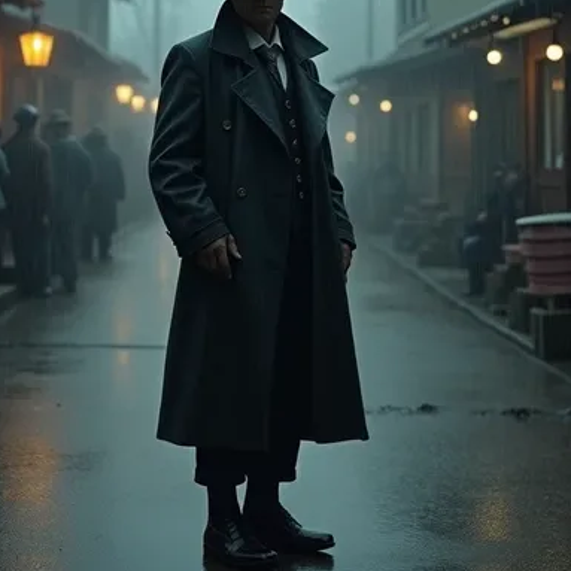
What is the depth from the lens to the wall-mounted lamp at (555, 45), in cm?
1340.6
